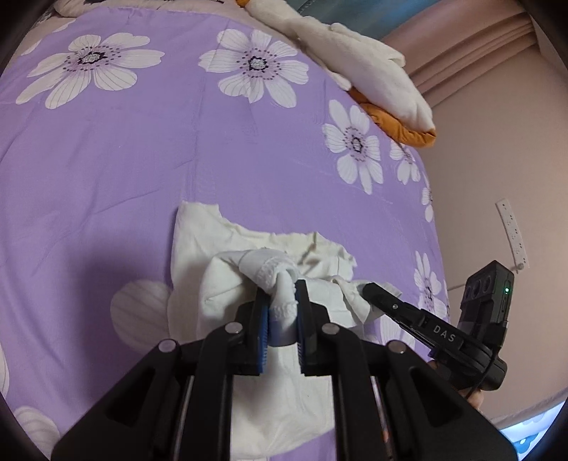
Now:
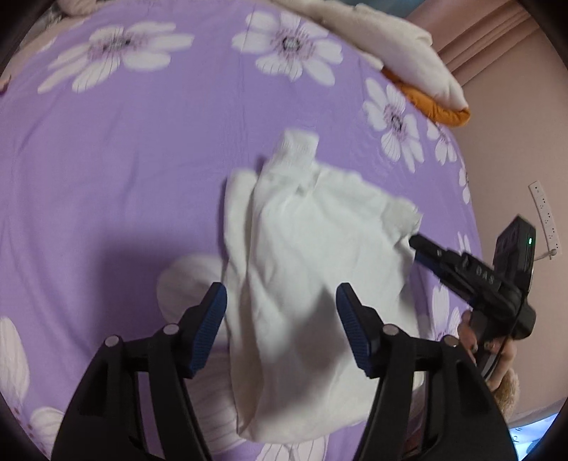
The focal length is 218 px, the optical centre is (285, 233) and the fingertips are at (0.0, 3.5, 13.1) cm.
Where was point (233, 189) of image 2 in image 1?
[181, 221]
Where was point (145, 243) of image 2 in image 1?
[102, 267]
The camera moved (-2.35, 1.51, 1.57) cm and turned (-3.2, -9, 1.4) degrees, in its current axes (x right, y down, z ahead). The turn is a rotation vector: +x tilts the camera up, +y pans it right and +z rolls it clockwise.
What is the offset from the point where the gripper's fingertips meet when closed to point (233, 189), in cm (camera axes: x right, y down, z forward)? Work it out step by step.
Match in image 1: (181, 221)
Lens distortion: small
Without the rotation = (181, 221) rotated by (3.2, 9, -1.4) degrees = (220, 212)
Parallax in y = 212 - 189 = 23 px
Pixels from centre = 212 - 233 = -21 px
Depth = (focal length × move down - pixels from centre × move ahead) / parallax = (218 × 1.51 - (-21) × 1.57) / 23 = (329.18 - (-32.97)) / 23 = 362.15 / 23 = 15.7 cm
Right of the camera ≈ -3.9 cm
Down from the camera ≈ -3.3 cm
From the fingertips = (right, down, depth) - fingertips = (-3.9, -3.3, 15.7) - (0.0, 3.5, 13.1) = (-3.9, -6.8, 2.6) cm
Between the fingers? no
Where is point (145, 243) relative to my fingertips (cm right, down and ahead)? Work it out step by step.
Match in image 1: (102, 267)
Lens distortion: too large to triangulate
Estimated depth ≈ 12.7 cm
Right of the camera ≈ -9.6 cm
Down from the camera ≈ 0.7 cm
From the fingertips = (right, down, depth) - fingertips = (-9.6, 0.7, 12.7) - (0.0, 3.5, 13.1) = (-9.6, -2.8, -0.4) cm
Between the fingers? no
